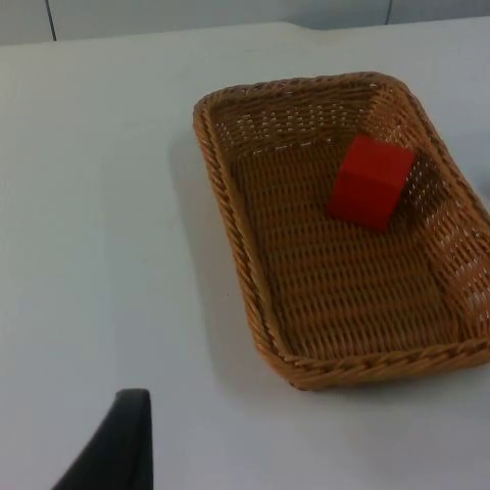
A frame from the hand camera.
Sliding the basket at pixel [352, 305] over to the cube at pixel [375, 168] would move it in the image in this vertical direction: up.
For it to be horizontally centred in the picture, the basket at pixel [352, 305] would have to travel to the left.
